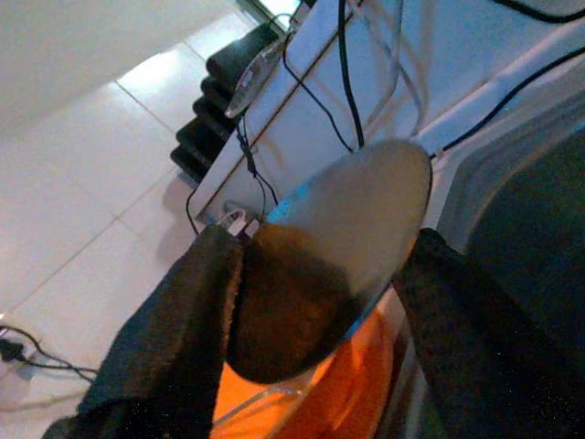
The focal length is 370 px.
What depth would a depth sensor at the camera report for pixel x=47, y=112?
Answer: 85.3 cm
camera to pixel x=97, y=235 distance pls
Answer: 82.5 cm
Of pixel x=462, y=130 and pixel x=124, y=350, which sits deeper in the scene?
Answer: pixel x=462, y=130
